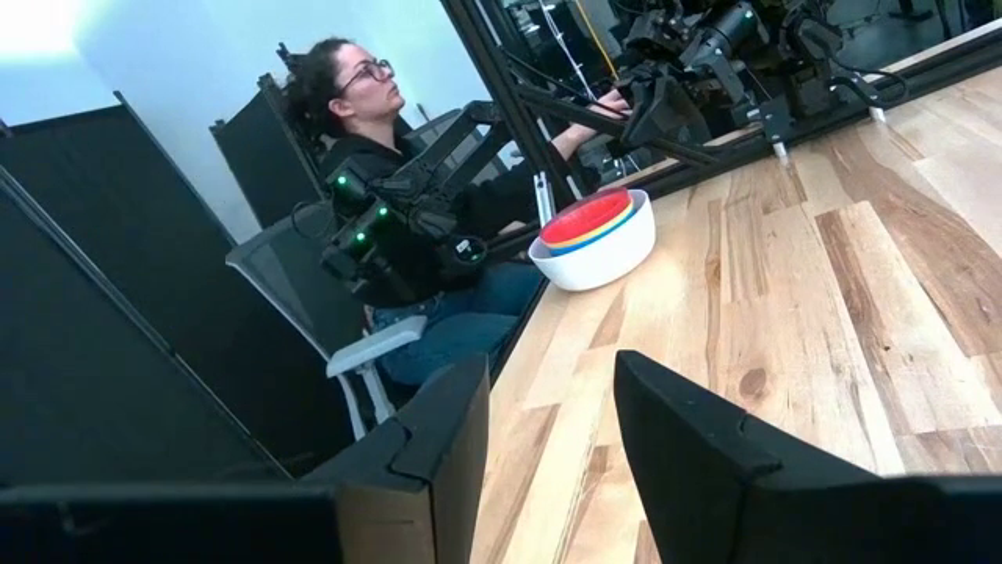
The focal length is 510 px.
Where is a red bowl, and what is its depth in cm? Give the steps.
Pixel: (606, 206)
Opposite edges: (542, 237), (628, 194)
Size in pixels = √((628 - 542)² + (237 - 194)²) = 96 px
Actual size ≈ 11.7 cm
Distance = focal length × actual size / size in pixels = 510 × 11.7 / 96 = 62.2 cm
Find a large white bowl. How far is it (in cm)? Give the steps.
Pixel: (592, 265)
Opposite edges: (545, 274), (654, 218)
Size in pixels = √((654 - 545)² + (274 - 218)²) = 123 px
Actual size ≈ 14.2 cm
Distance = focal length × actual size / size in pixels = 510 × 14.2 / 123 = 58.9 cm
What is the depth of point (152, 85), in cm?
278.3
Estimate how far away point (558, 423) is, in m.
0.422
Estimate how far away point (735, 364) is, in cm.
37.0
